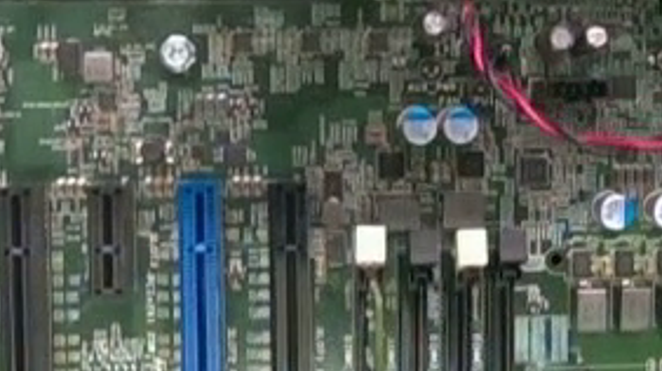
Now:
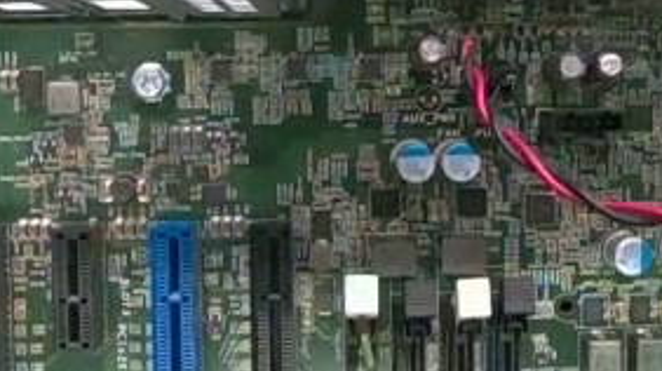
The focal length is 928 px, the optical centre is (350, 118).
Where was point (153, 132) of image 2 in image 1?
[180, 99]
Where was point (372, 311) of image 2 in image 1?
[379, 259]
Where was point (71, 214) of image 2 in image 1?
[105, 174]
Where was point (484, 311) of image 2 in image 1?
[482, 260]
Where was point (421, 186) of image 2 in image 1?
[424, 149]
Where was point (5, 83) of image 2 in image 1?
[45, 54]
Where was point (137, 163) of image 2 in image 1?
[164, 127]
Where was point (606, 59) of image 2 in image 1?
[593, 32]
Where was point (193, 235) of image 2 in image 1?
[216, 192]
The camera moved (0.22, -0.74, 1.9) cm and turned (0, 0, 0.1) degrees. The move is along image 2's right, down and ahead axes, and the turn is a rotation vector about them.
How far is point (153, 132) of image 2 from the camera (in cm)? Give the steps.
Match in image 1: (180, 99)
Lens distortion: small
With the camera's turn undone = (180, 99) rotated by (0, 0, -0.1) degrees = (180, 99)
Disparity in y = 99 - 132 = -33 px
Pixels from centre = 99 - 118 = -19 px
Depth = (focal length · move down - pixels from centre · move ahead) / disparity = (928 · (-0.74) - (-19) · 1.9) / (-33) = (-686.72 - (-36.1)) / (-33) = -650.62 / (-33) = 19.7 cm
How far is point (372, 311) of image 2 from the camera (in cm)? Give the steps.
Match in image 1: (379, 259)
Lens distortion: small
With the camera's turn undone = (379, 259) rotated by (0, 0, -0.1) degrees = (379, 259)
Disparity in y = 259 - 311 = -52 px
Pixels from centre = 259 - 118 = 141 px
Depth = (focal length · move down - pixels from centre · move ahead) / disparity = (928 · (-0.74) - 141 · 1.9) / (-52) = (-686.72 - 267.9) / (-52) = -954.62 / (-52) = 18.4 cm
